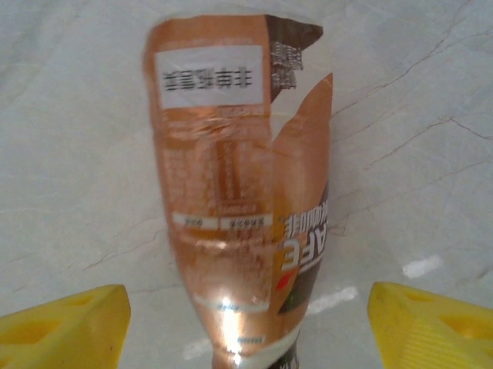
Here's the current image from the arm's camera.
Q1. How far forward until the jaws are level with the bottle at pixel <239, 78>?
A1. 0.010 meters

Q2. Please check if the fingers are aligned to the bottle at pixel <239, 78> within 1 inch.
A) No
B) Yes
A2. A) No

